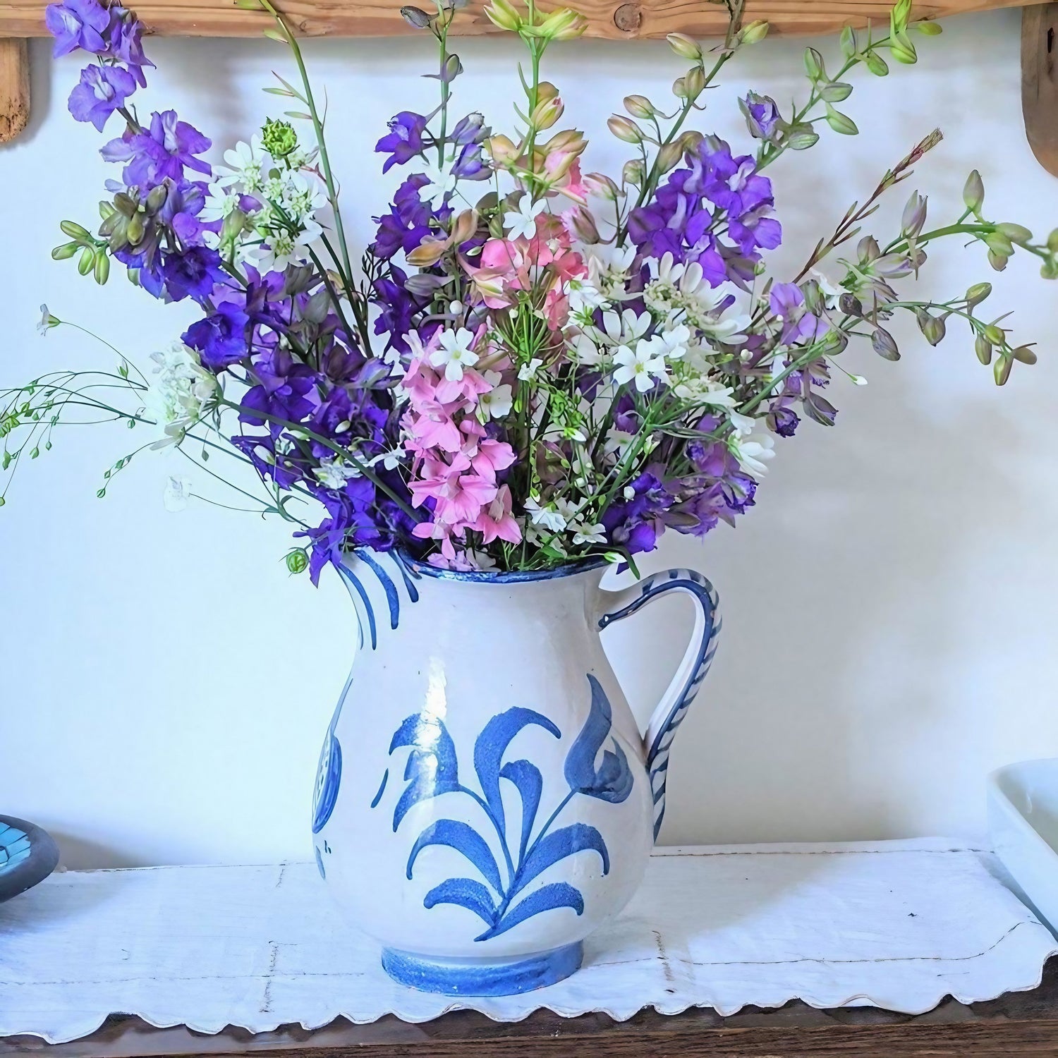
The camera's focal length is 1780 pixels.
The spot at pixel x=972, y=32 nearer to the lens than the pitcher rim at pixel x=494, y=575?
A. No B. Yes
A

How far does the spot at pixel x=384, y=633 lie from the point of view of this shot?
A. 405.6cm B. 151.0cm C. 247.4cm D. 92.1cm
D

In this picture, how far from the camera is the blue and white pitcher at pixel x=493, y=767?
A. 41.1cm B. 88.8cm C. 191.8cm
B

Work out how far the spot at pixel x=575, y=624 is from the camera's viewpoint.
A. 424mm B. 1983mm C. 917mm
C

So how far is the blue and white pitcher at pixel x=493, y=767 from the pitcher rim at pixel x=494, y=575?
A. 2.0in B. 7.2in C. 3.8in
C

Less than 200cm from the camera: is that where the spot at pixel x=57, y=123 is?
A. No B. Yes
B

